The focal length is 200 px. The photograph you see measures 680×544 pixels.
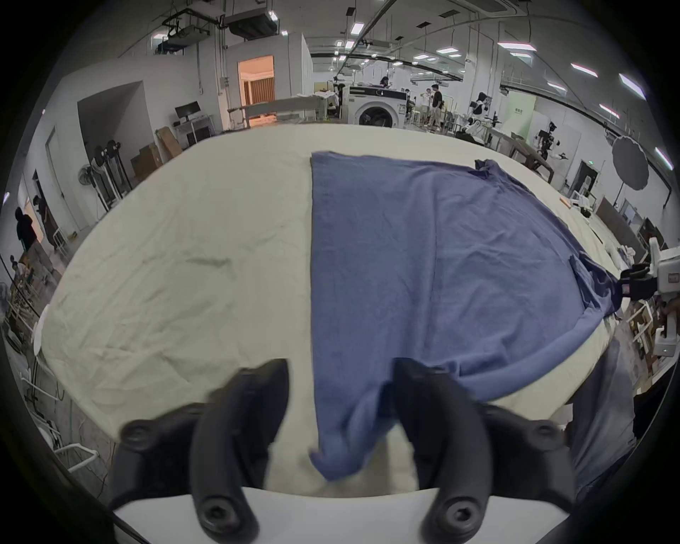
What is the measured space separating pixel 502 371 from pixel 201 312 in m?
0.267

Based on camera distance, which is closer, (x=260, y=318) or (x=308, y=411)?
(x=308, y=411)

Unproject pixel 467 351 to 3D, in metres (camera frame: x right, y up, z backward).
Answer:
(0.106, -0.067, -0.138)

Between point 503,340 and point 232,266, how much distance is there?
0.273 meters

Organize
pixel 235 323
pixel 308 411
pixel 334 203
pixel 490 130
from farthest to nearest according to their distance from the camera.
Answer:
pixel 490 130 → pixel 334 203 → pixel 235 323 → pixel 308 411

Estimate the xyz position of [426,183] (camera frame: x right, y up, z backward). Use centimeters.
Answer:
(16.1, 16.6, -33.0)

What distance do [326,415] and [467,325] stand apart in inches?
5.47

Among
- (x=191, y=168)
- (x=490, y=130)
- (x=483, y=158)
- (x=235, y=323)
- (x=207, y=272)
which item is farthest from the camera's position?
(x=490, y=130)

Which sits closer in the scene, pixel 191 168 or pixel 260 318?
pixel 260 318

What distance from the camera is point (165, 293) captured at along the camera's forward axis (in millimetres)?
153

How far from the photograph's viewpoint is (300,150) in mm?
443

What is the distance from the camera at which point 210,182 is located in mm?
324

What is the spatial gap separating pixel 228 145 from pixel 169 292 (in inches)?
26.53

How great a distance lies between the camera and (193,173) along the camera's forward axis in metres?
0.376

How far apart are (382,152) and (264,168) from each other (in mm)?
296

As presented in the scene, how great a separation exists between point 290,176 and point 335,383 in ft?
1.083

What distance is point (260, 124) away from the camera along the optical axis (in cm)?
452.7

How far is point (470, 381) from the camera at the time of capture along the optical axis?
12.1 centimetres

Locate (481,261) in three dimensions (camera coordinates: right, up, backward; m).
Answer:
(0.171, 0.013, -0.205)

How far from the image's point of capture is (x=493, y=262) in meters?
0.206

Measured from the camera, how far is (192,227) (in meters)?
0.223

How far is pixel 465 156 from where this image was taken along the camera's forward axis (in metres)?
0.568

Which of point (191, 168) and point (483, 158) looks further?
point (483, 158)
